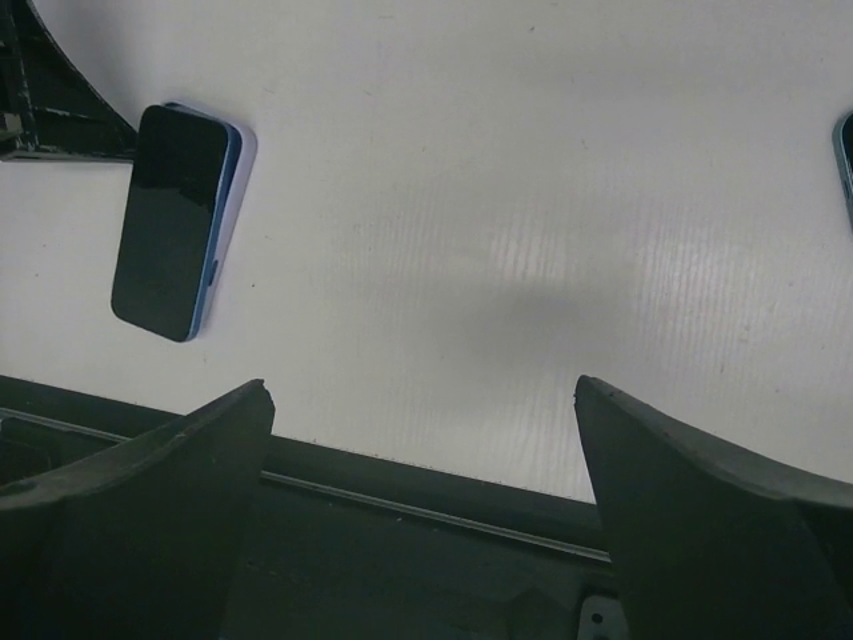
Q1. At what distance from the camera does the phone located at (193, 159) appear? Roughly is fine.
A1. Measured from the camera, the phone located at (193, 159) is 33 centimetres away.

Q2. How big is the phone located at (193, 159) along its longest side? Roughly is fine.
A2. Taking its longest dimension, the phone located at (193, 159) measures about 16 centimetres.

